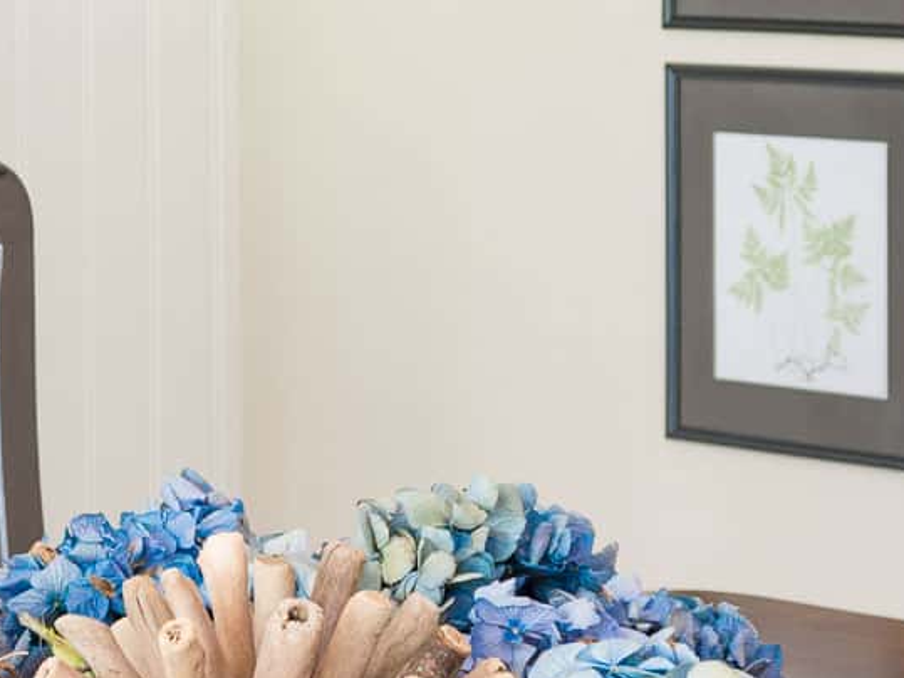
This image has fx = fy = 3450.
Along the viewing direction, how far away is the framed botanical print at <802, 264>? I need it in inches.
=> 152.7
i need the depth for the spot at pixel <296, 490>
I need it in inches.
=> 180.4
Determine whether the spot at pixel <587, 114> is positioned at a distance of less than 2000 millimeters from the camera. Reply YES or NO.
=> NO
